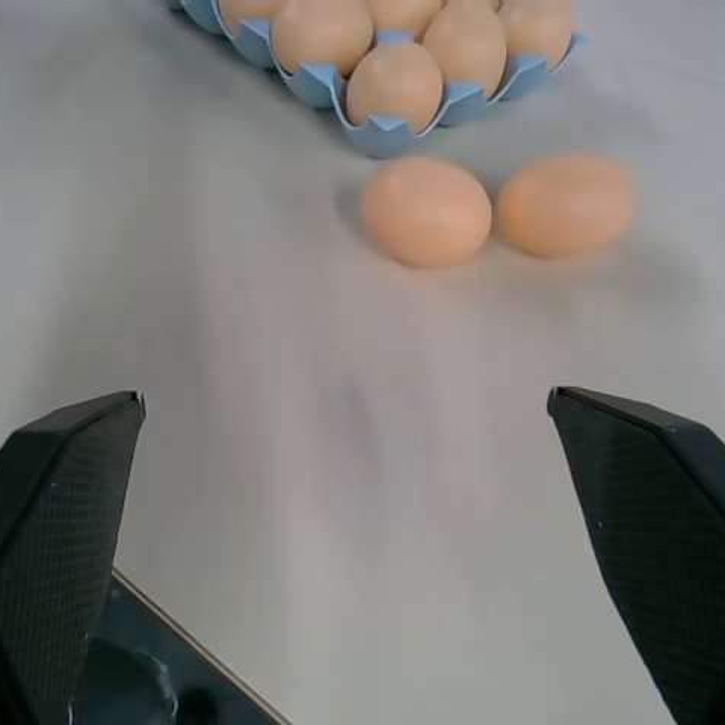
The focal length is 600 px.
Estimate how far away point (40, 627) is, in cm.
6.3
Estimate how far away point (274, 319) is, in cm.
23.0
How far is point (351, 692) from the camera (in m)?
0.160
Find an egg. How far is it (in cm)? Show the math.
Pixel: (425, 207)
Endpoints: (361, 212), (491, 212)
Apparent span = 491 - 361 = 130 px
Actual span ≈ 5.2 cm
Distance = focal length * actual span / apparent span = 600 * 5.2 / 130 = 24.0 cm
